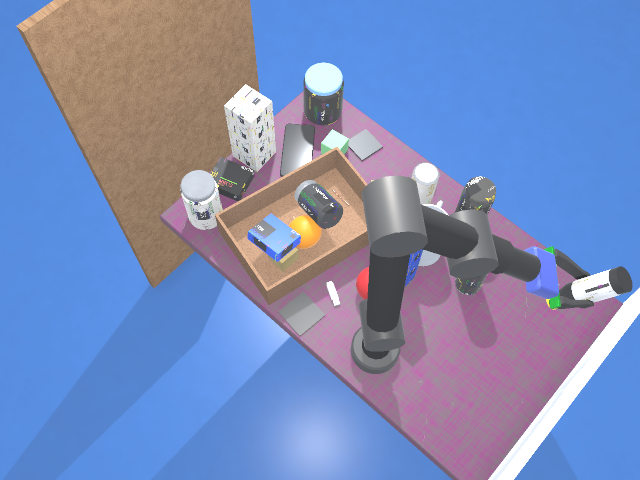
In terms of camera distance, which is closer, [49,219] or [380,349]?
[380,349]

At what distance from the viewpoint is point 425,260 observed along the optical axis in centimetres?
146.3

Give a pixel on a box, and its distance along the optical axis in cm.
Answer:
(251, 127), 143.2 cm

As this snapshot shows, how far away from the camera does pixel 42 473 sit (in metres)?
2.021

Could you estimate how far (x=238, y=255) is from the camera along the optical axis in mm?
1457

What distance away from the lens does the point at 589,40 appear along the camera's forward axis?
2.745m

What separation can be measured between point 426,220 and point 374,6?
6.872 ft

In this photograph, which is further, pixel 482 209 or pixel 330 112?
pixel 330 112

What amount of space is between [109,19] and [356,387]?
849 mm

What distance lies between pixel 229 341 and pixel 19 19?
61.23 inches

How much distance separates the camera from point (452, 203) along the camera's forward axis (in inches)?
61.25

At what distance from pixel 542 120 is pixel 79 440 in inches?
73.54

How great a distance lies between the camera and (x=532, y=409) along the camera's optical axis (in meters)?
1.360

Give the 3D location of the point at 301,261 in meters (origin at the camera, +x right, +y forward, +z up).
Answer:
(-0.038, 1.487, -0.045)

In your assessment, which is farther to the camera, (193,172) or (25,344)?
(25,344)

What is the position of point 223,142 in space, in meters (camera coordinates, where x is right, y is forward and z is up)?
(-0.272, 2.022, 0.274)

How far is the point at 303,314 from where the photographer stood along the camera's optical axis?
4.709 ft

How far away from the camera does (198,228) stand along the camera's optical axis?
151.3 centimetres
